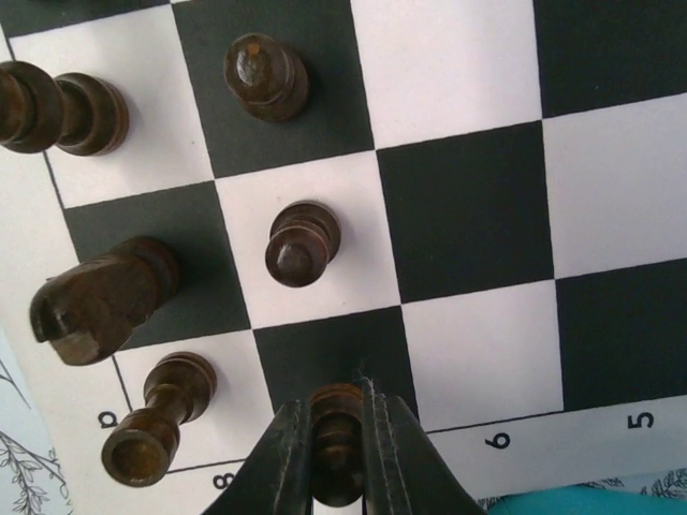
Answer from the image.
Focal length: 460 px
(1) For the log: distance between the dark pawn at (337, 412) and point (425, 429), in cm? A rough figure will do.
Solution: 4 cm
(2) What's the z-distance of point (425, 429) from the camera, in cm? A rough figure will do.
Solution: 12 cm
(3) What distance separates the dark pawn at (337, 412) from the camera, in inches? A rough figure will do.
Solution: 4 in
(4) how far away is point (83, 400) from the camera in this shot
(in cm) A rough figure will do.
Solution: 12 cm
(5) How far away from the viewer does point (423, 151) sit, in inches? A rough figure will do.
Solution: 4 in
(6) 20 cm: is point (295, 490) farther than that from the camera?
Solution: No
